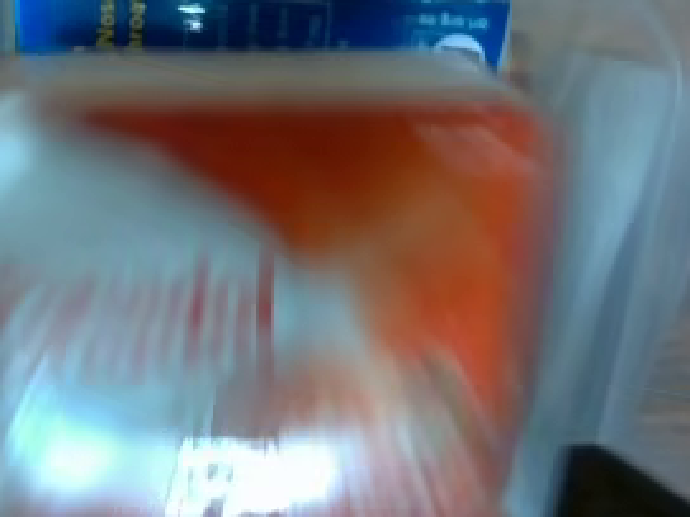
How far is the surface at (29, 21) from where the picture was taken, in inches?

About 5.0 inches.

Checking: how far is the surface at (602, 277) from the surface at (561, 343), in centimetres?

Somewhere around 1.8 centimetres.

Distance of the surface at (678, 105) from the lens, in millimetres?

About 186 millimetres from the camera.

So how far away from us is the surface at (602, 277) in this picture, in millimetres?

199 millimetres or so.

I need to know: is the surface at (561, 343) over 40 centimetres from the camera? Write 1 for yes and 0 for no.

0

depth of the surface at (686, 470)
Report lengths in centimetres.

Around 21.9 centimetres.

